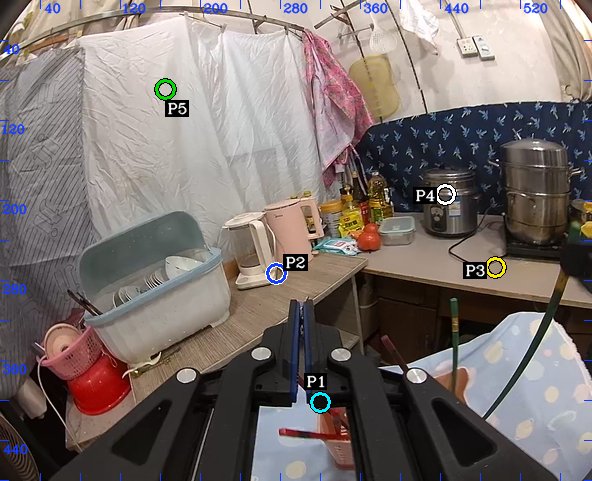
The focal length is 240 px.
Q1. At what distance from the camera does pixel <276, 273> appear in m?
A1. 0.834

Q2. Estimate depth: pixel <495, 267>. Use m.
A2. 0.556

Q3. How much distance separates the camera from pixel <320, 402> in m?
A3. 0.065

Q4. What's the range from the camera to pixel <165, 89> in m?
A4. 0.633

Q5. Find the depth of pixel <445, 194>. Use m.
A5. 0.767

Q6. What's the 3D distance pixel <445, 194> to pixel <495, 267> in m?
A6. 0.334

